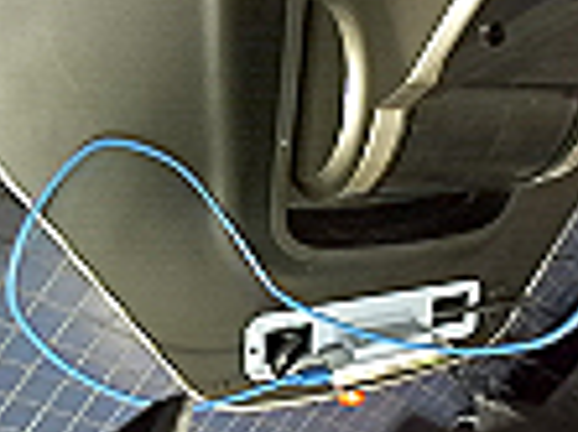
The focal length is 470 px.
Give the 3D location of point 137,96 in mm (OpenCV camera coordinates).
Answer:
(-87, -69, 266)

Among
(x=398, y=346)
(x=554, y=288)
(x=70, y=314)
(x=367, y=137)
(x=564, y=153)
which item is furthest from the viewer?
(x=554, y=288)

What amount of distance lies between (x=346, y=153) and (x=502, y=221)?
0.198 m

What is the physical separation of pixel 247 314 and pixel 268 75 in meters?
0.166

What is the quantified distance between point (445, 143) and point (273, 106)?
0.096 meters

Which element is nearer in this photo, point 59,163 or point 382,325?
point 59,163

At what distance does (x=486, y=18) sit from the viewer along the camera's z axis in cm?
19.1

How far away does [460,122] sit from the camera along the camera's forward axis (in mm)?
251

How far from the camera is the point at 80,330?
2.087 feet

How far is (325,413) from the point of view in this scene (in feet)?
2.946

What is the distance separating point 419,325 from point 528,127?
0.608 ft

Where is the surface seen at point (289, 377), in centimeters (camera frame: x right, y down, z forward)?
(0.0, 11.9, 33.8)

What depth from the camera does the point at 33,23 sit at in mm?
237

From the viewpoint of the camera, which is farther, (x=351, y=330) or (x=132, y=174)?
(x=351, y=330)

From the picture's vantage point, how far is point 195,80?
0.909ft

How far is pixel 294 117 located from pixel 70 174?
13.3 centimetres

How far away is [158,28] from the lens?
0.863 ft

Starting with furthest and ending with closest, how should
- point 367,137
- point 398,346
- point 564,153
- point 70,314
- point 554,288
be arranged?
point 554,288, point 70,314, point 398,346, point 564,153, point 367,137

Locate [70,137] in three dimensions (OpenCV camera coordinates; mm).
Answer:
(-123, -44, 255)

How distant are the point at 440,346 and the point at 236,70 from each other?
0.265 meters

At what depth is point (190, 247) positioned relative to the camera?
30.2 cm

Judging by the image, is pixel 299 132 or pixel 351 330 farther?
pixel 351 330

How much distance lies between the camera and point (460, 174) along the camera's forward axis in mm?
278
